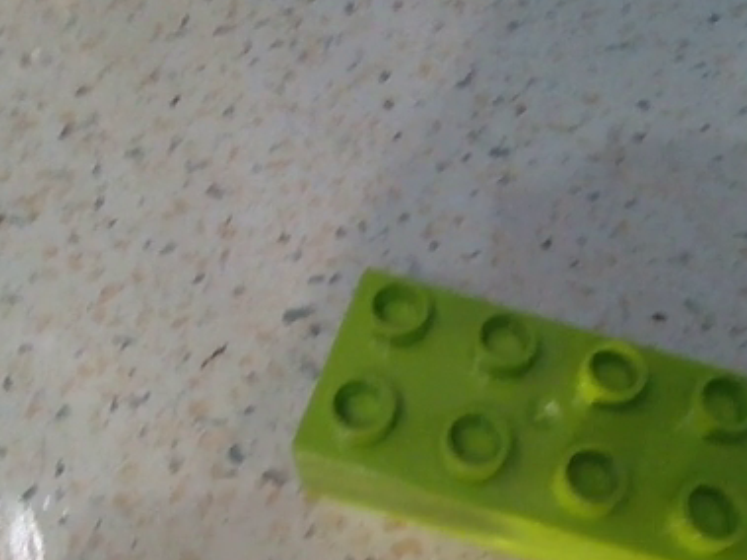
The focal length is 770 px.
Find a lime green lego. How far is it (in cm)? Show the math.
Position in the image: (598, 458)
Edges: (510, 553), (580, 330)
Span in pixels = sqrt((580 - 510)^2 + (553 - 330)^2) = 234 px
True span ≈ 3.4 cm
Distance from the camera = focal length * true span / span in pixels = 770 * 3.4 / 234 = 11.2 cm
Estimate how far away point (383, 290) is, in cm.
11.5
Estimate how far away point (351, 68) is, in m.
0.165
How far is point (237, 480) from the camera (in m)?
0.120
